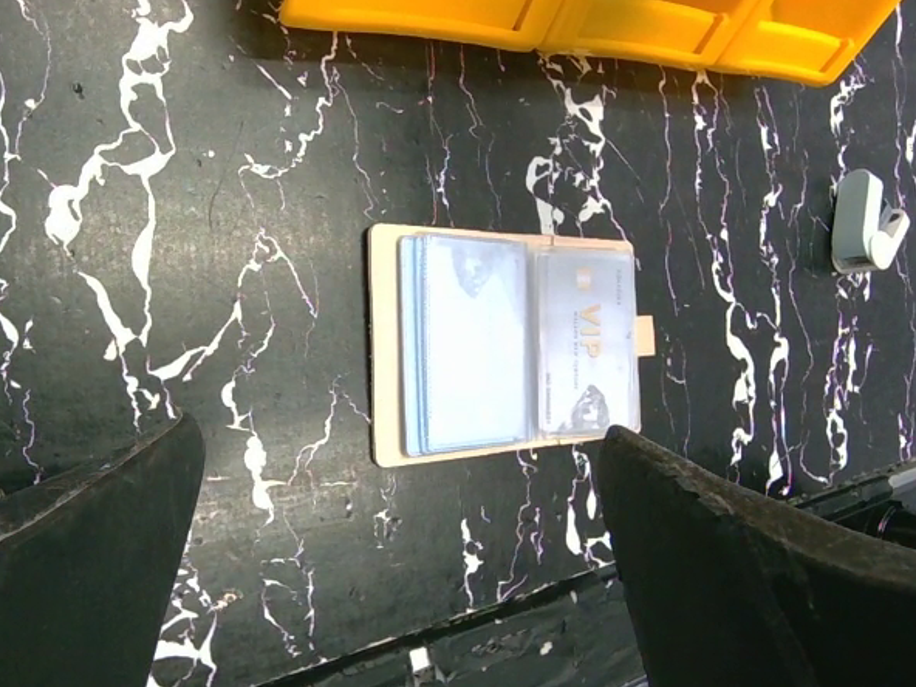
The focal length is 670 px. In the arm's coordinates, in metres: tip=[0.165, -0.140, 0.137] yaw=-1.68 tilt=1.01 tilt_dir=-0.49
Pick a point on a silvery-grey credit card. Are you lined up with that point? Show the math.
Silvery-grey credit card: at (584, 276)
Where the gripper would land if lowered vertically: (234, 410)
Offset right in the image ≈ 0.171 m
Offset up in the image ≈ 0.063 m
Image right, in the arm's axes = (cos(yaw), sin(yaw)) = (cos(-1.68), sin(-1.68)) = (-0.109, -0.994)
Image up, in the arm's axes = (-sin(yaw), cos(yaw)) = (0.994, -0.109)
Move = offset right · image right + offset up · image up = 0.171 · (-0.109, -0.994) + 0.063 · (0.994, -0.109) = (0.044, -0.177) m
Target = tip + move = (0.165, -0.140) + (0.044, -0.177) = (0.209, -0.317) m
Length of the move = √(0.044² + (-0.177)²) = 0.182 m
Lined up (within 0.02 m)? 0.182 ≥ 0.02, so no
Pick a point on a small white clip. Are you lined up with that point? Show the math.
Small white clip: at (870, 225)
Where the gripper would land if lowered vertically: (234, 410)
Offset right in the image ≈ 0.423 m
Offset up in the image ≈ 0.115 m
Image right, in the arm's axes = (cos(yaw), sin(yaw)) = (cos(-1.68), sin(-1.68)) = (-0.109, -0.994)
Image up, in the arm's axes = (-sin(yaw), cos(yaw)) = (0.994, -0.109)
Move = offset right · image right + offset up · image up = 0.423 · (-0.109, -0.994) + 0.115 · (0.994, -0.109) = (0.068, -0.433) m
Target = tip + move = (0.165, -0.140) + (0.068, -0.433) = (0.233, -0.573) m
Length of the move = √(0.068² + (-0.433)²) = 0.438 m
Lined up (within 0.02 m)? 0.438 ≥ 0.02, so no
